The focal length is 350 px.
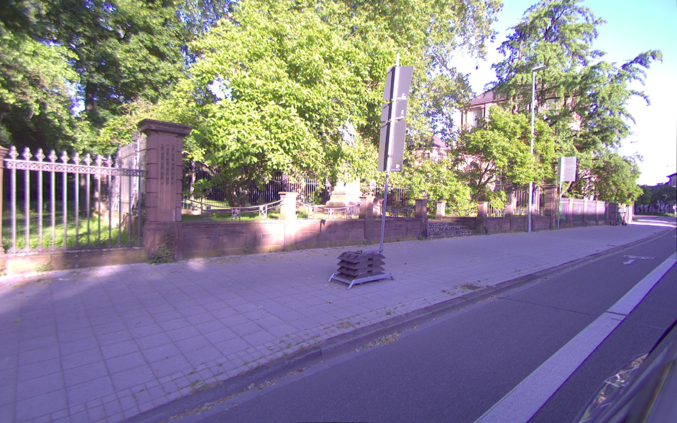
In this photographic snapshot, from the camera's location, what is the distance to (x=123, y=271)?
19.9 feet

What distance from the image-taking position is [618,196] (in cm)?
3607

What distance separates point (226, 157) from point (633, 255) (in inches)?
501

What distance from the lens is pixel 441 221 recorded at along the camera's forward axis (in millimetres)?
15734

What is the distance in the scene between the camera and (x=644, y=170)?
115 ft

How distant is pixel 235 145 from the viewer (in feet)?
22.3

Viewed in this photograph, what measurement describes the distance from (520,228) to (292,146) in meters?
16.0

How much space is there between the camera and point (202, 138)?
7249 millimetres

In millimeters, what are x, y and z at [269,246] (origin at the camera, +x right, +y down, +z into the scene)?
(-1617, 941, 8754)

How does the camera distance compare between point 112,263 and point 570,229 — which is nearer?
point 112,263

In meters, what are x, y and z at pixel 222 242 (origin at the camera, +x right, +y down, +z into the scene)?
(-2.53, 0.77, 7.96)

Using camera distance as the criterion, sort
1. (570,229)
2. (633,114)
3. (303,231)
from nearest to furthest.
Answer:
(303,231), (570,229), (633,114)

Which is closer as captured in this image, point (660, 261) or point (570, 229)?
point (660, 261)

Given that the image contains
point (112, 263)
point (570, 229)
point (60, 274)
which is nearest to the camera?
point (60, 274)

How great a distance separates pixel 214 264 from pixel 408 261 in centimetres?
425

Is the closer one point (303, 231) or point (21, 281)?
point (21, 281)

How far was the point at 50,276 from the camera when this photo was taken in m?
5.53

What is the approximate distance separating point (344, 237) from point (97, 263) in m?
6.13

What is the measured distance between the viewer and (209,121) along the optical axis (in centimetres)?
736

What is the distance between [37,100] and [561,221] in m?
25.7

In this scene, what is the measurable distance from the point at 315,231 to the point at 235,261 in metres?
2.87

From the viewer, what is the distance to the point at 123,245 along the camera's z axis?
6761mm

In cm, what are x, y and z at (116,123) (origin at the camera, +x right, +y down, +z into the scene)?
(-656, -242, 1054)
